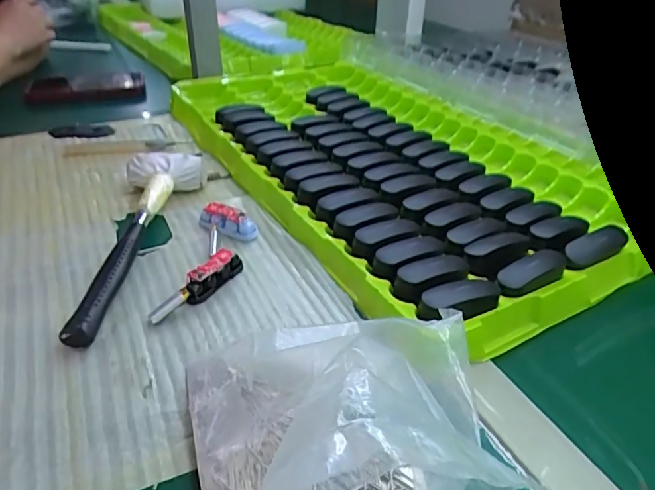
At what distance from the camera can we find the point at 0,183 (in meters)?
0.546

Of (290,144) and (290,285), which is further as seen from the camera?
(290,144)

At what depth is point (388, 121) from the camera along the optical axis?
2.114 ft

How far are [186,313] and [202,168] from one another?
7.54 inches

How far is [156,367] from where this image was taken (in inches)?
13.70

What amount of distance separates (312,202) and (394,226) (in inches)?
3.49

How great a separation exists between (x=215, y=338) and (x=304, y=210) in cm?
15.0

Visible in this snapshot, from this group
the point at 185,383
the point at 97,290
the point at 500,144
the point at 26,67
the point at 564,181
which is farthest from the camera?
the point at 26,67

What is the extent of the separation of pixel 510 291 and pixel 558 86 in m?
0.505

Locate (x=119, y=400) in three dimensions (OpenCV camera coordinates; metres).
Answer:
(-0.132, 0.099, 0.326)

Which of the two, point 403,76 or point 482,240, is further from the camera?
point 403,76

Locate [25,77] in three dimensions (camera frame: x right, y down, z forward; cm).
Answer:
(-46.6, -25.9, 79.0)

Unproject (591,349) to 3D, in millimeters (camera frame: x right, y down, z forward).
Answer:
(199, 79, 386)

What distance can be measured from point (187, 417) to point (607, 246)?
0.353m

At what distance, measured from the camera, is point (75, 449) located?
29.7cm

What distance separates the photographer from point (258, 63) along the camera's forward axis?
0.840 meters

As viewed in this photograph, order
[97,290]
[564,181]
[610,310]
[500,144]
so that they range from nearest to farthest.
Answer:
[97,290], [610,310], [564,181], [500,144]

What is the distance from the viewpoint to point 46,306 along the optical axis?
39.3cm

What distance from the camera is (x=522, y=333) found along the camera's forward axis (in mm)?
384

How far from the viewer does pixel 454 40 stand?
0.924m

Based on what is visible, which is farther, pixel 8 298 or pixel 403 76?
pixel 403 76

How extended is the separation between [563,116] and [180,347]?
20.87 inches

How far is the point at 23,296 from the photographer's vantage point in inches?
16.10
